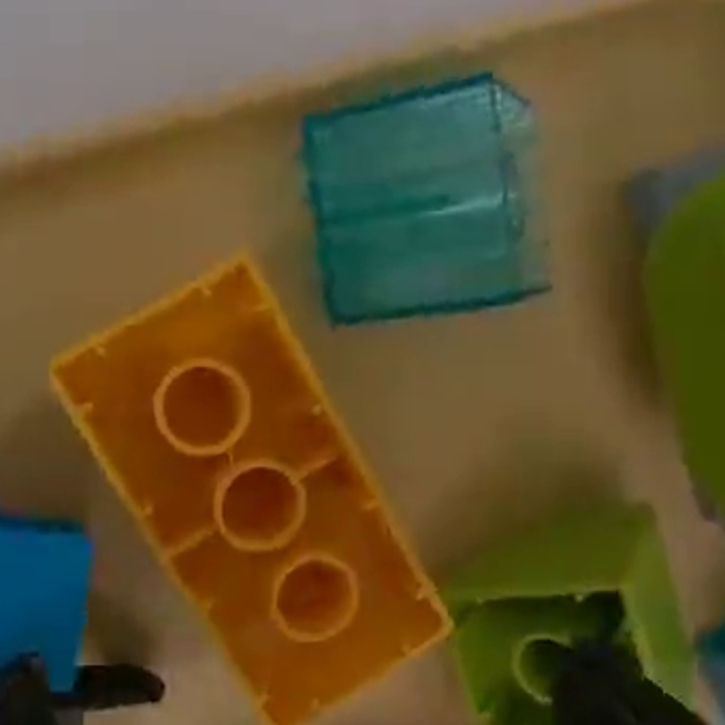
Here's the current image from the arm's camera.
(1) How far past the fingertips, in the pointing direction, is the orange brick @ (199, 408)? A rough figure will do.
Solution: 0.03 m
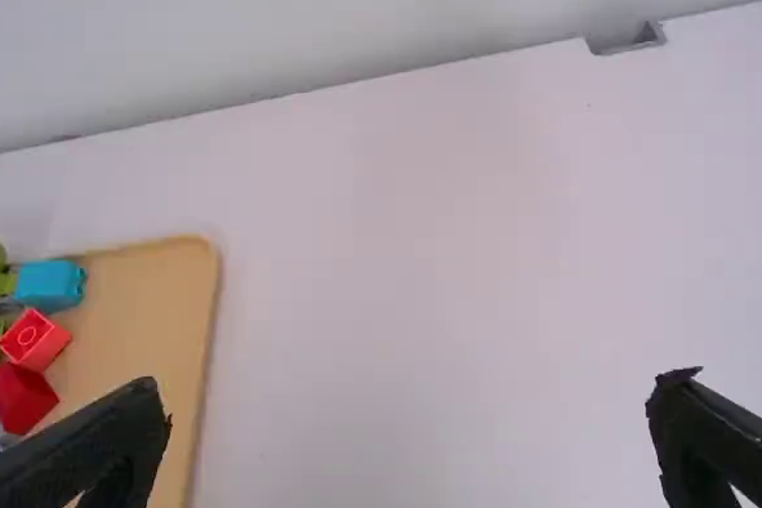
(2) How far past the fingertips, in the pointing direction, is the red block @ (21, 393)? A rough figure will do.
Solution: 0.17 m
